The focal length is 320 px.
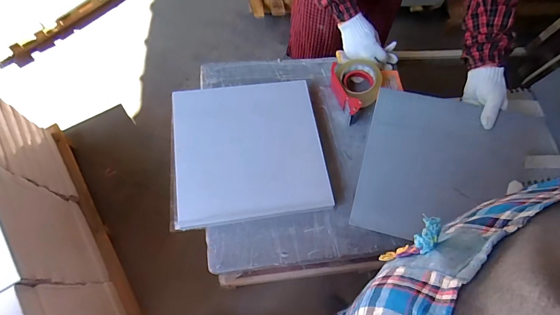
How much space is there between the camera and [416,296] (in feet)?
0.619

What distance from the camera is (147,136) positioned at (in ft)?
4.944

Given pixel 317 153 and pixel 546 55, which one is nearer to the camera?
pixel 317 153

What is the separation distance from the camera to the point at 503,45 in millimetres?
667

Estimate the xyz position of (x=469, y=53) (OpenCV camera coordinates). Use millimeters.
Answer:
(415, -227, 706)

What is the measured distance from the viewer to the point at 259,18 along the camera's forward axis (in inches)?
68.43

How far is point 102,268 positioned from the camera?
107.4 centimetres

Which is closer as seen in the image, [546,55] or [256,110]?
[256,110]

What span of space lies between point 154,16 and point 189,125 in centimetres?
141.6

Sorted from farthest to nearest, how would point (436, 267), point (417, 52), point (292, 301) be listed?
point (417, 52) > point (292, 301) > point (436, 267)

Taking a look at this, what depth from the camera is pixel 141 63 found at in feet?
5.676

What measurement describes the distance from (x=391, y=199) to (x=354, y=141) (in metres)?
0.155

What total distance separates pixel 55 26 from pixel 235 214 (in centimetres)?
153.6

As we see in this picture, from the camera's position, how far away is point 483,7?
679mm

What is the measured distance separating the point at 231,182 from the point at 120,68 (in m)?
1.407

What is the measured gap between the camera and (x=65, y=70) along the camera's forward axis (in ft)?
5.515

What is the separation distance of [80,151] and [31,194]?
1.331 ft

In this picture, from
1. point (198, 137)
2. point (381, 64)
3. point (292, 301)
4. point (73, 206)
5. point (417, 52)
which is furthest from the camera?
point (417, 52)

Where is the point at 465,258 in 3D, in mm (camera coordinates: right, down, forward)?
(116, 63, 202)

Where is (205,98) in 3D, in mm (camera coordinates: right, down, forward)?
(-167, -130, 716)

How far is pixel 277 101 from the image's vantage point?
73.4cm

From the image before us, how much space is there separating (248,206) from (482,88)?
1.858ft
